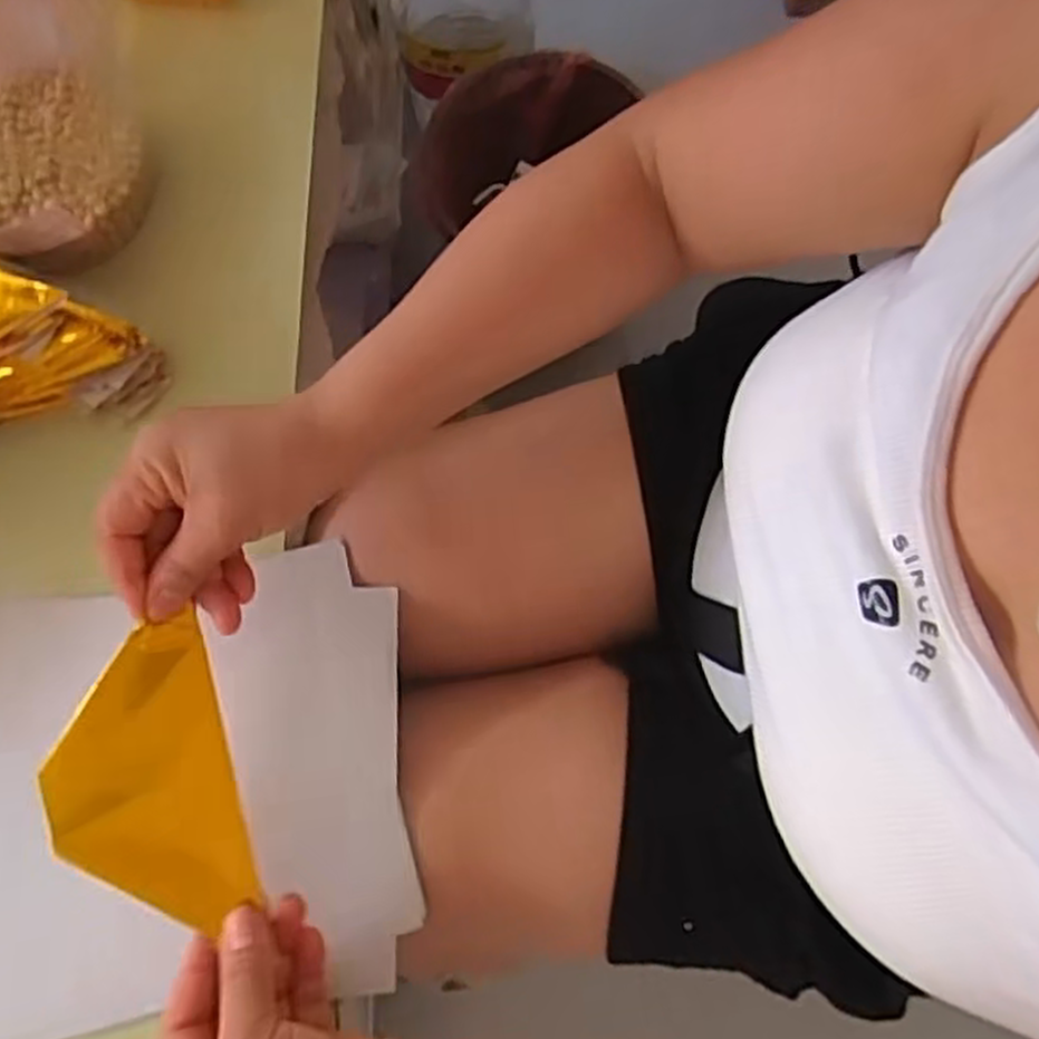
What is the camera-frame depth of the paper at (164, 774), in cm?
39.6
